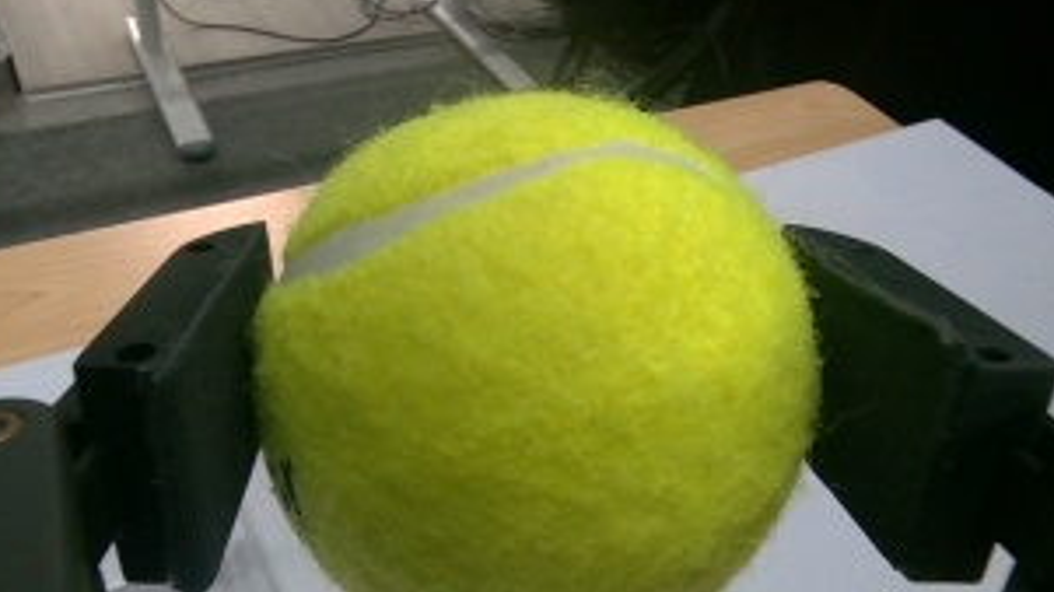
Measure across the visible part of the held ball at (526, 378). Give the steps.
True span ≈ 6.7 cm
Endpoints: (257, 378), (817, 378)
Apparent span = 817 - 257 = 560 px
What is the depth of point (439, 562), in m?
0.081
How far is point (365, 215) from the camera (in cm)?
8.6
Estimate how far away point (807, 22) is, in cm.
148.2
